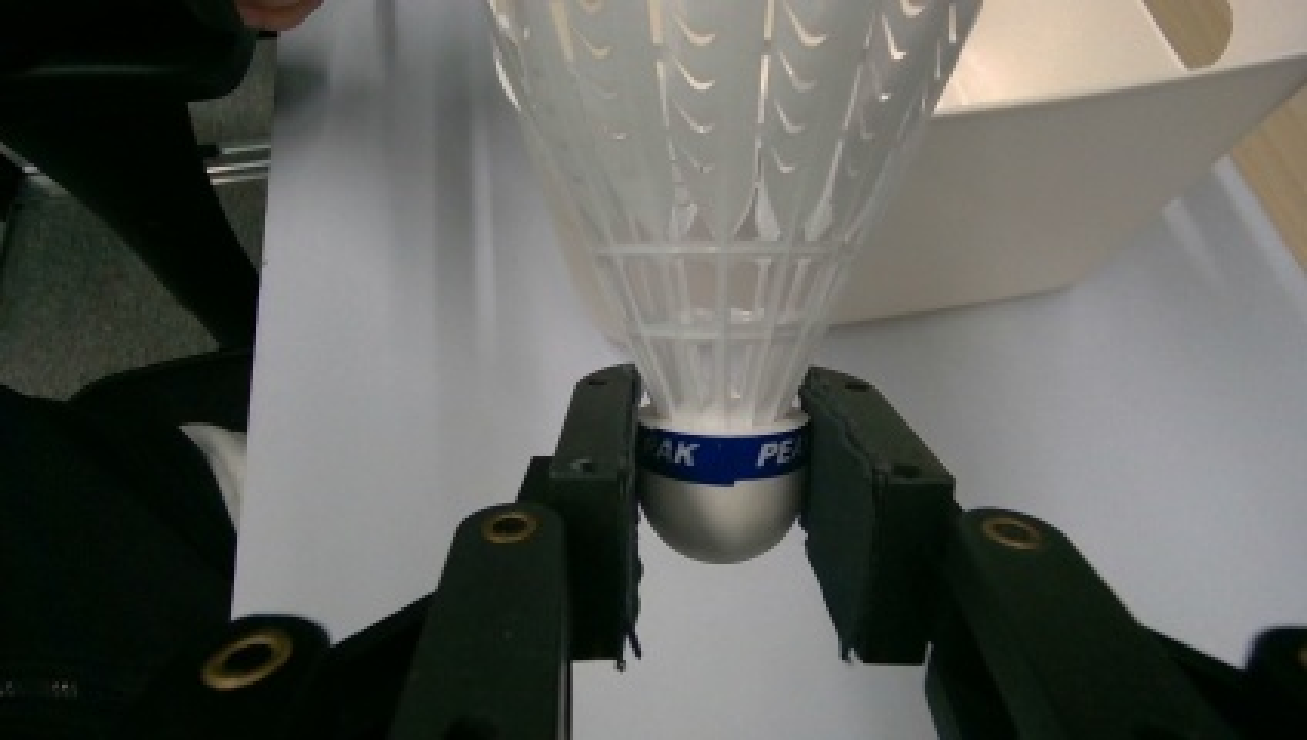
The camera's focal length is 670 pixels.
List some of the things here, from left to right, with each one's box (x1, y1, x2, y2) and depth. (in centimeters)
black office chair: [0, 0, 259, 345], 32.0 cm
white plastic box: [832, 0, 1307, 324], 19.0 cm

